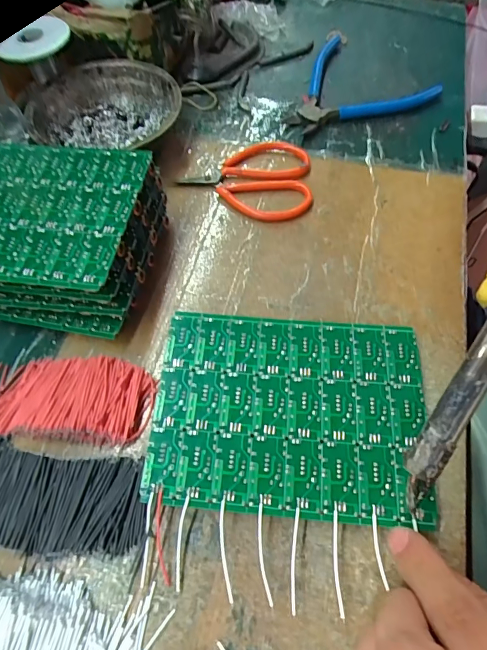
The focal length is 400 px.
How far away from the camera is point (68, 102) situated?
14.42 inches

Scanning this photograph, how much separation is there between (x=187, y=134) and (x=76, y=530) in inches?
13.01

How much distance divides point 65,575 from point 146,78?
0.39 m

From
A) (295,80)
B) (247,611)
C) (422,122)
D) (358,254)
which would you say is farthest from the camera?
(295,80)

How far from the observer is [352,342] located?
0.814ft

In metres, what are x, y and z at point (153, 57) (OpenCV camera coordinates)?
(-0.088, -0.260, 0.384)

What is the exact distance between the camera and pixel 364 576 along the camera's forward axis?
0.663 feet

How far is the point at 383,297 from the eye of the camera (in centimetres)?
27.8

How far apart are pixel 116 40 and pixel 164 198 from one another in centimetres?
18.8

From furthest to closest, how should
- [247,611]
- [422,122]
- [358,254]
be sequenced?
[422,122] → [358,254] → [247,611]

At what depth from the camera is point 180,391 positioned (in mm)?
237

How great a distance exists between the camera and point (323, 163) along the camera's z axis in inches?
13.57

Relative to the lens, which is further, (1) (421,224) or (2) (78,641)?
(1) (421,224)

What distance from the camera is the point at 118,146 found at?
0.35 meters

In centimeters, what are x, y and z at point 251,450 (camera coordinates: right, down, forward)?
(0.4, 7.0, 22.1)

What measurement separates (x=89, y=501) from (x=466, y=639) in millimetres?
181

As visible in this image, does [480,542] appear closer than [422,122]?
Yes

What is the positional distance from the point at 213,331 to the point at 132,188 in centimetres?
10.8

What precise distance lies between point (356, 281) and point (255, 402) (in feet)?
0.39

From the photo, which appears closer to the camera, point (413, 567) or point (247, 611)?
point (413, 567)

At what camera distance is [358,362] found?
24.1 centimetres

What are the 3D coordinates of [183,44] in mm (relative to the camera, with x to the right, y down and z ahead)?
(-60, -279, 394)

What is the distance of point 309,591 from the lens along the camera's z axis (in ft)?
0.66
